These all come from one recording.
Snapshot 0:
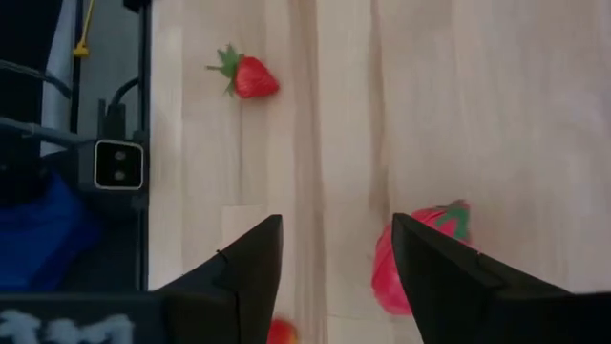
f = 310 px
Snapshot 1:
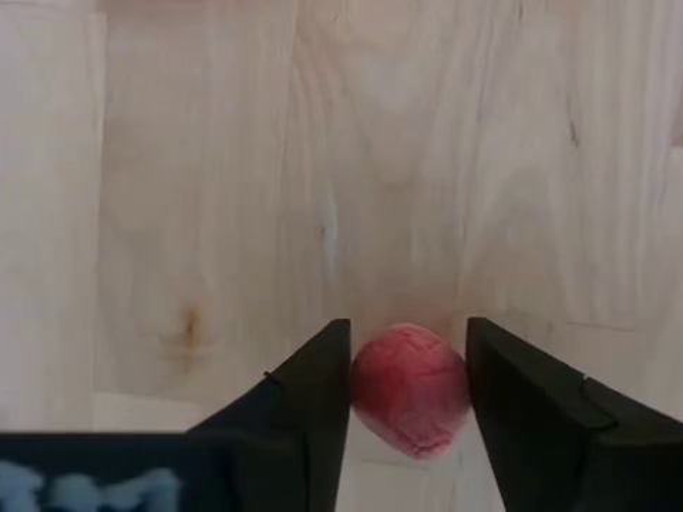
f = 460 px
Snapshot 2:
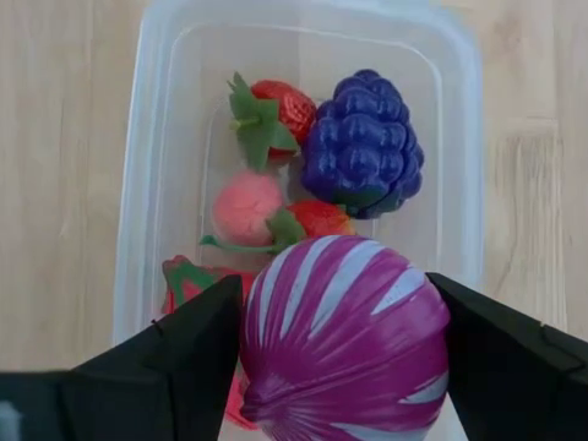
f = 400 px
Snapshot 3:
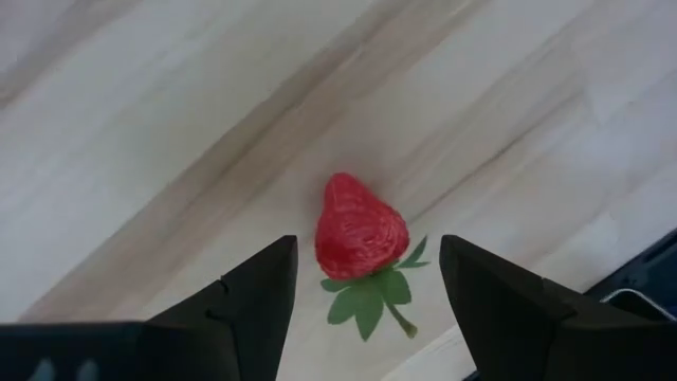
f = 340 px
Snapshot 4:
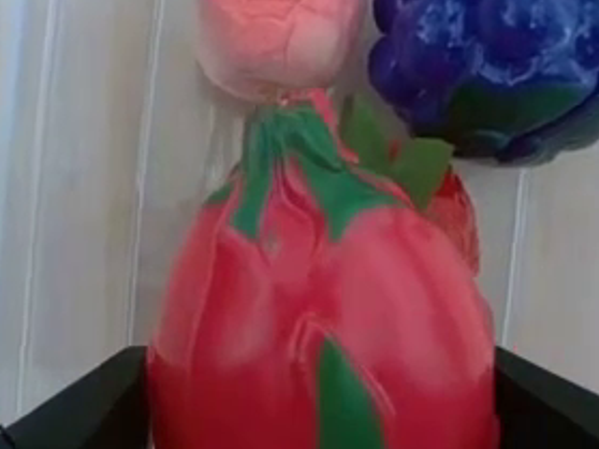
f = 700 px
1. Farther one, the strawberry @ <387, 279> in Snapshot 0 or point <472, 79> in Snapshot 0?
Point <472, 79> in Snapshot 0.
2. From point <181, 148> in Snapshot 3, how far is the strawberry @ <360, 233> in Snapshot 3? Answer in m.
Around 0.06 meters.
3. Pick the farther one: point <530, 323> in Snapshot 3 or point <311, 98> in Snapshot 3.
Point <311, 98> in Snapshot 3.
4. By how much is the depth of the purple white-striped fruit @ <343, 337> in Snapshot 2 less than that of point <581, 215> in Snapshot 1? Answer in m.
0.03 meters.
